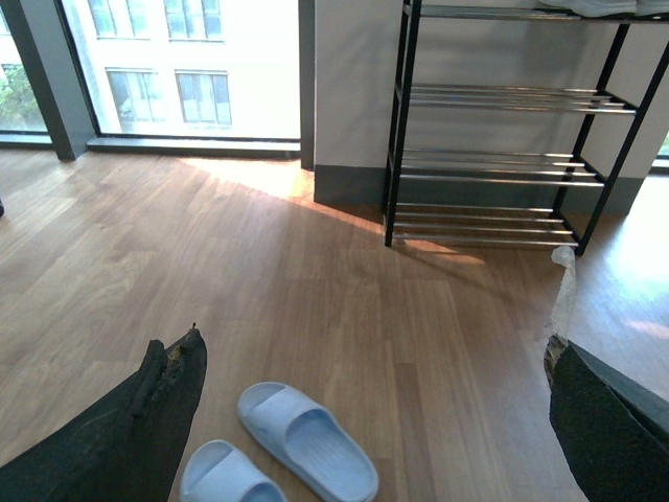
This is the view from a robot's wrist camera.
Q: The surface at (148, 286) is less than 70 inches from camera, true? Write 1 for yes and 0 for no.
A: 1
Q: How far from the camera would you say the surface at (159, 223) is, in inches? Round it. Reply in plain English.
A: The camera is separated from the surface at (159, 223) by 45 inches.
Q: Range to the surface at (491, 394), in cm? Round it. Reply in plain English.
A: The z-distance from the camera to the surface at (491, 394) is 69 centimeters.
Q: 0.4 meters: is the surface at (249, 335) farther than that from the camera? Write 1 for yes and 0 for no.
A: 1
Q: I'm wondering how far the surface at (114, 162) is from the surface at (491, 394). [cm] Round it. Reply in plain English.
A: A straight line from the surface at (491, 394) to the surface at (114, 162) would be 146 centimeters long.
